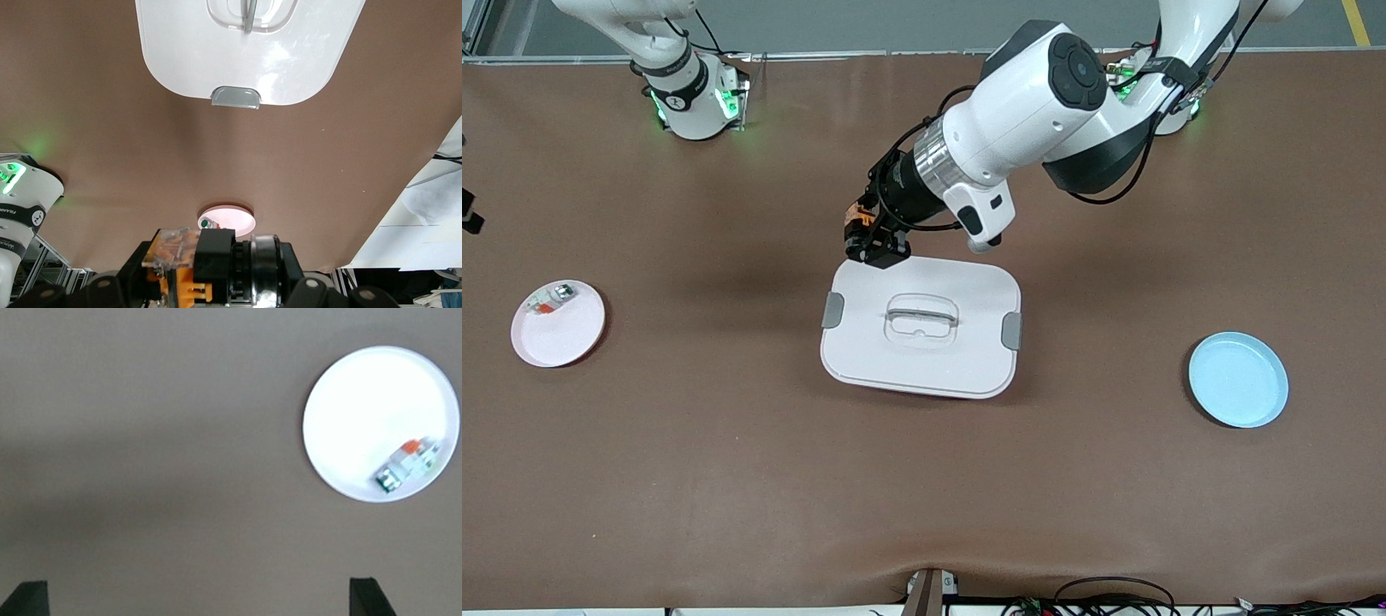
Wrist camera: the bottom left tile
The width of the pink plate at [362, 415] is 0.19 m.
